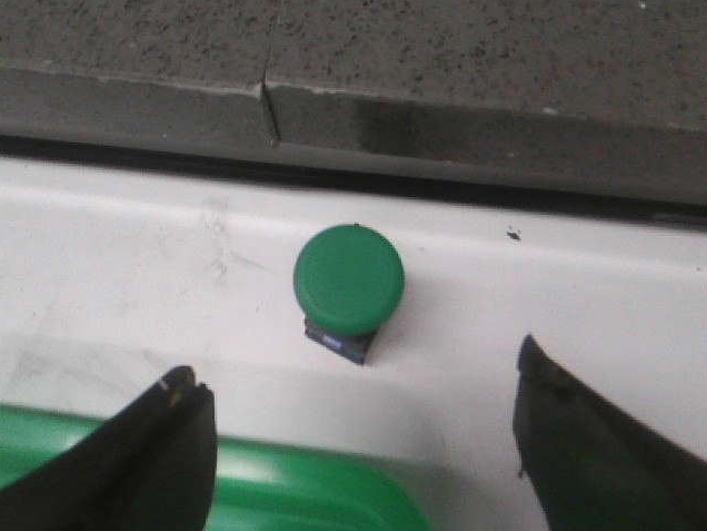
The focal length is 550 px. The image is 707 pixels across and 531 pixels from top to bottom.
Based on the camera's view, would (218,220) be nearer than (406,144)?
No

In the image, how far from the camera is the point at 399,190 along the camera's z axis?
0.278m

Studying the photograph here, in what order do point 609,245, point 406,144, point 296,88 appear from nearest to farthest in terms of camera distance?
point 296,88
point 406,144
point 609,245

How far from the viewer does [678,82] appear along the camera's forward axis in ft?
0.602

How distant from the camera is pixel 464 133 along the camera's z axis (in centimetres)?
19.6

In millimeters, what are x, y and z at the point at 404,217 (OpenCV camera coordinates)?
(25, -24, 272)

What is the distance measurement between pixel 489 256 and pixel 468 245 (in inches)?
0.44

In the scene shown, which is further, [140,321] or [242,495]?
[140,321]

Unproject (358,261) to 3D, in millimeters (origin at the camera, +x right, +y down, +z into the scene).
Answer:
(2, -2, 187)

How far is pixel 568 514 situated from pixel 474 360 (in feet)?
0.515

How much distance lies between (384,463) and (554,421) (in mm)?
148

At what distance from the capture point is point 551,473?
98mm

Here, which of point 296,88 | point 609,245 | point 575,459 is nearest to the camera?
point 575,459

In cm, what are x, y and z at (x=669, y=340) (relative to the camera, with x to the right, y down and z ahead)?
(14.3, 3.4, 25.1)

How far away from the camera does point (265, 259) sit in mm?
264

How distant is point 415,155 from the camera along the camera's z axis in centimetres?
21.5

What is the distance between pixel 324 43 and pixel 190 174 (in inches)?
4.73

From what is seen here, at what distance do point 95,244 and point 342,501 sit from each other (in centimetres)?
16.9

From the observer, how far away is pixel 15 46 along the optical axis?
0.191 m

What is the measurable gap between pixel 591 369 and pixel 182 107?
0.667 ft

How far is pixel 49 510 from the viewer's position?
0.066m

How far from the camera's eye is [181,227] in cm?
27.0

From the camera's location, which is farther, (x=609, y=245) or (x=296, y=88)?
(x=609, y=245)
